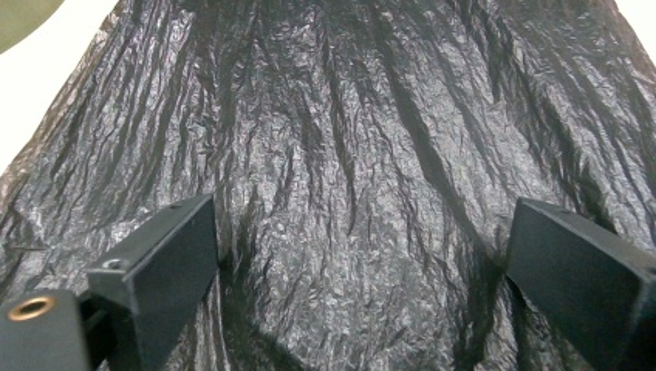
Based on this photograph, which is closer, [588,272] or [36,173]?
[588,272]

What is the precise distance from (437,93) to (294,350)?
10.1 centimetres

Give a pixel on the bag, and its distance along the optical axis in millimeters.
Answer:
(348, 116), 124 millimeters

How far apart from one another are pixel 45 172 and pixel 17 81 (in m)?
0.05

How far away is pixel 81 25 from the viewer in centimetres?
14.8

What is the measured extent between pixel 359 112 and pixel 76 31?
0.13 metres

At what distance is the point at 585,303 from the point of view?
61 millimetres

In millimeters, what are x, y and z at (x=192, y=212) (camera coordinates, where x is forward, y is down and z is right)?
(76, 6, -31)

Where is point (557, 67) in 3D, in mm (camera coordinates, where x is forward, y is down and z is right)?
(128, -45, 88)

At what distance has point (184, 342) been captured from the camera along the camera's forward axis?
81 mm

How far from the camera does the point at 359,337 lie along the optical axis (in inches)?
3.60

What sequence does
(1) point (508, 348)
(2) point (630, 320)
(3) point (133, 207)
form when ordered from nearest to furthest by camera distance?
(2) point (630, 320), (1) point (508, 348), (3) point (133, 207)

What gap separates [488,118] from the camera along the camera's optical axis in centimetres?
12.1

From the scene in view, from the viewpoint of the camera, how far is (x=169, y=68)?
0.14 m

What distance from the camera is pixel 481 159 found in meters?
0.11

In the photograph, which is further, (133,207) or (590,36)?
(590,36)

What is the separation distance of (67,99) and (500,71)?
0.17 meters

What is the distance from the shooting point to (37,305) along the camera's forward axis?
0.05m
